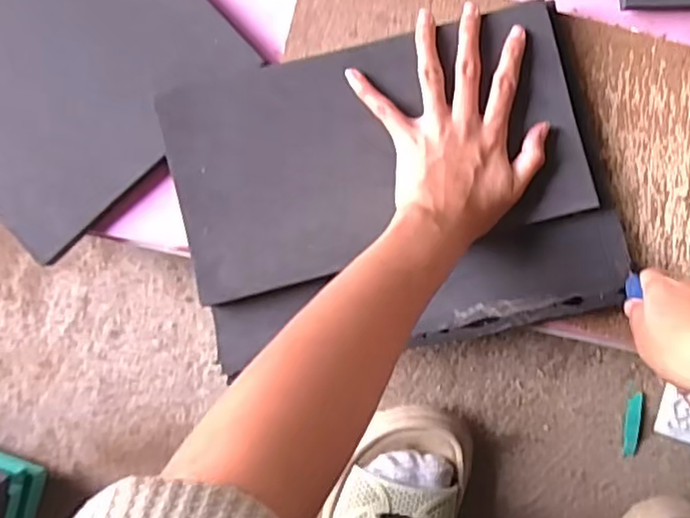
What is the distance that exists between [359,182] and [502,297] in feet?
0.423

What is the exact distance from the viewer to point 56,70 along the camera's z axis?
519mm

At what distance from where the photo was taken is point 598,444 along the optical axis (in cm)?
52.8

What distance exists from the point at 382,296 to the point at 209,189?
0.205 metres

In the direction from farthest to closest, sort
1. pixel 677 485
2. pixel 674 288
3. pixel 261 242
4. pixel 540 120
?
1. pixel 677 485
2. pixel 261 242
3. pixel 540 120
4. pixel 674 288

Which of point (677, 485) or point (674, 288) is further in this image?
point (677, 485)

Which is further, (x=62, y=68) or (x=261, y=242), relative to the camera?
(x=62, y=68)

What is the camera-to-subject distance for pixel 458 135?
41.0cm

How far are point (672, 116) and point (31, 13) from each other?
19.38 inches

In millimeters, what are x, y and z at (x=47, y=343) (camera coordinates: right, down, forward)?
(-245, 66, 618)

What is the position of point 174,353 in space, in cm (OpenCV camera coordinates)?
(-13.7, 7.6, 59.4)

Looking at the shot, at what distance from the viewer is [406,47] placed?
0.433m

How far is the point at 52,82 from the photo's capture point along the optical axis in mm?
520

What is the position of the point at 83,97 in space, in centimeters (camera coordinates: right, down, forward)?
(-19.3, -12.7, 51.8)

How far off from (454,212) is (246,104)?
0.173 m

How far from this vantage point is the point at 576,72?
44.2 cm

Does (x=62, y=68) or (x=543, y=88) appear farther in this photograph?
(x=62, y=68)

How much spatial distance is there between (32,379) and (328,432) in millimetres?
443

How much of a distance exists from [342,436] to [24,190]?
1.225 ft

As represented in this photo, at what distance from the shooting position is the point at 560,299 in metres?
0.433

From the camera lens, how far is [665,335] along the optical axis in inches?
12.24

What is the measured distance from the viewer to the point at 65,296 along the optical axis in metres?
0.609

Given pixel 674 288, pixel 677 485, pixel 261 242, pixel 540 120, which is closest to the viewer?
pixel 674 288
